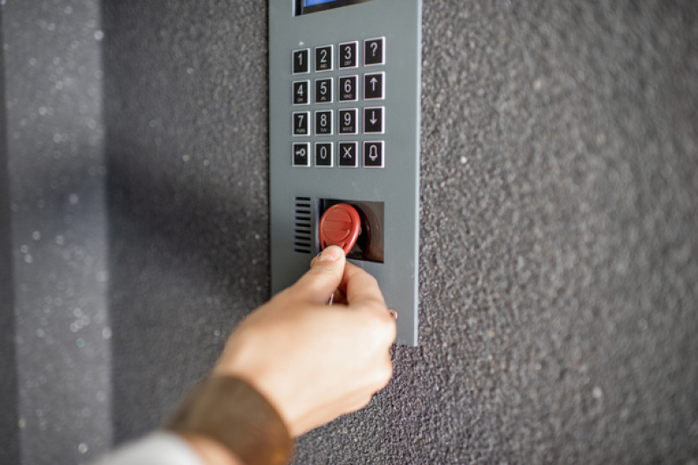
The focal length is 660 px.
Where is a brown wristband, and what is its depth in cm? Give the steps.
Location: (235, 420)
Endpoints: (186, 397), (293, 448)
Size in the image = √((293 - 186)² + (448 - 397)²) = 119 px
True size ≈ 6.2 cm
Distance = focal length × true size / size in the image = 660 × 6.2 / 119 = 34.4 cm
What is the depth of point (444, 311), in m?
0.450
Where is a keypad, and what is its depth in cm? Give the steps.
Location: (340, 104)
Endpoints: (333, 167), (347, 41)
Size in the image = √((347 - 333)² + (167 - 41)²) = 127 px
True size ≈ 8.9 cm
Distance = focal length × true size / size in the image = 660 × 8.9 / 127 = 46.3 cm
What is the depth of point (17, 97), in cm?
57.3
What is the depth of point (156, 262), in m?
0.590
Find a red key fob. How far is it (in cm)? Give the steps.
Location: (340, 227)
Endpoints: (333, 244), (347, 204)
Size in the image = √((347 - 333)² + (244 - 204)²) = 42 px
True size ≈ 3.0 cm
Distance = focal length × true size / size in the image = 660 × 3.0 / 42 = 47.1 cm
